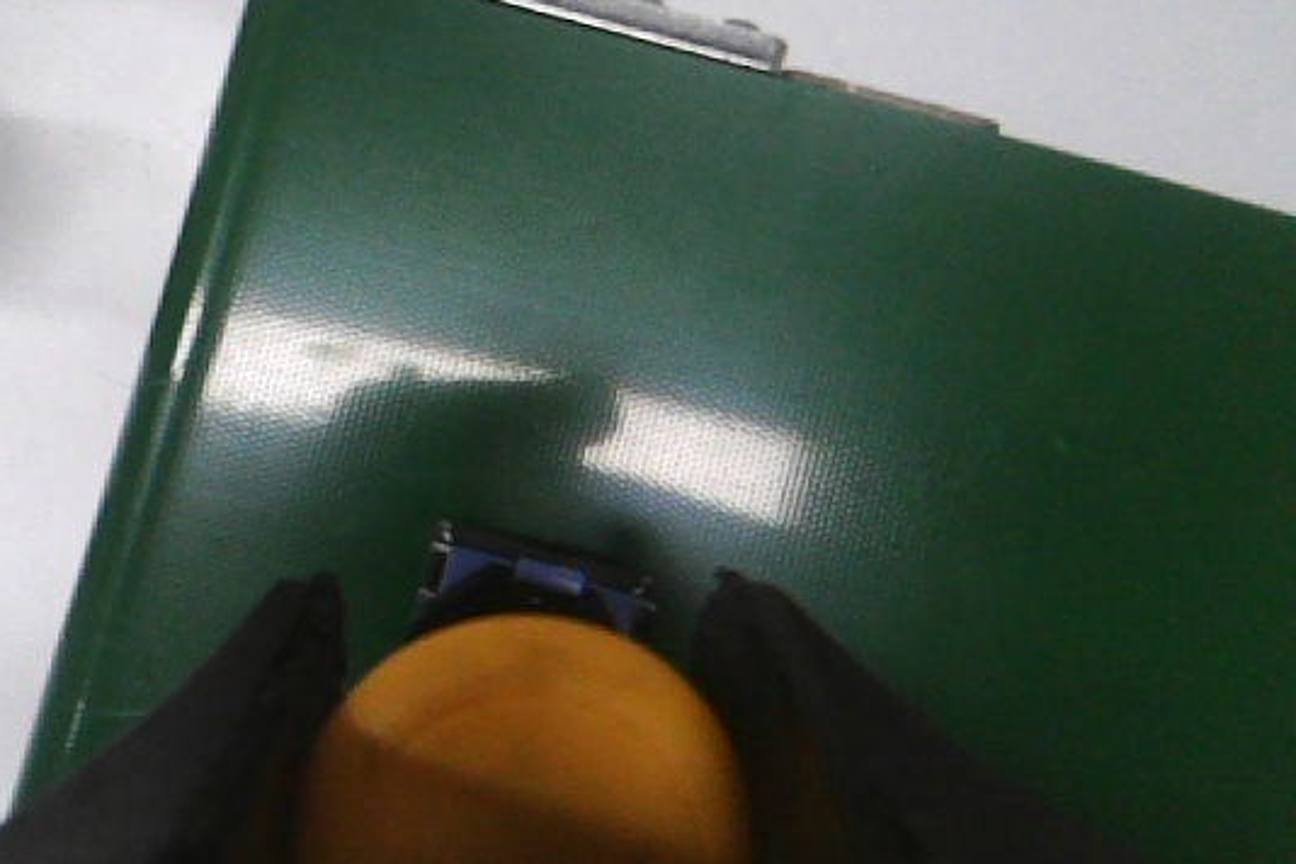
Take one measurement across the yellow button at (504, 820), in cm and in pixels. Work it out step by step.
Physical span ≈ 3.7 cm
Opposite edges: (302, 820), (743, 820)
Span in the image = 743 − 302 = 441 px
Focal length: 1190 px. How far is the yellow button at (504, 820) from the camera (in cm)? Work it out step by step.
Depth = focal length × physical span / span in the image = 1190 × 3.7 / 441 = 10.0 cm
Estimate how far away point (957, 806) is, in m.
0.08
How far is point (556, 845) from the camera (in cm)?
9.6
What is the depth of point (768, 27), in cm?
24.3
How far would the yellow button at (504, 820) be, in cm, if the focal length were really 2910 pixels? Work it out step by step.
Depth = focal length × physical span / span in the image = 2910 × 3.7 / 441 = 24.4 cm
